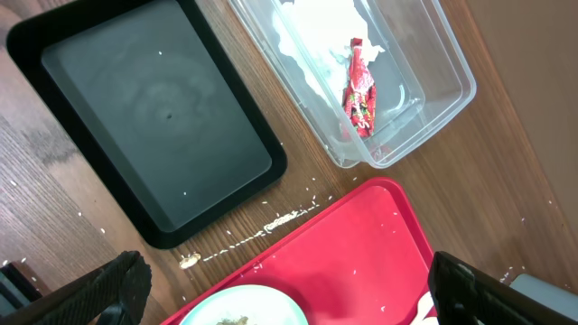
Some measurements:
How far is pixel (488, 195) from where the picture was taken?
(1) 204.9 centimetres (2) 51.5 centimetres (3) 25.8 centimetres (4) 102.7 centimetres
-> 2
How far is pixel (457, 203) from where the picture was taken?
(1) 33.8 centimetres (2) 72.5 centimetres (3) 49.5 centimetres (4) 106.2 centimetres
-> 3
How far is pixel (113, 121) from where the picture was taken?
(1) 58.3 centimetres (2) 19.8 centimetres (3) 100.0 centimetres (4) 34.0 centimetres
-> 4
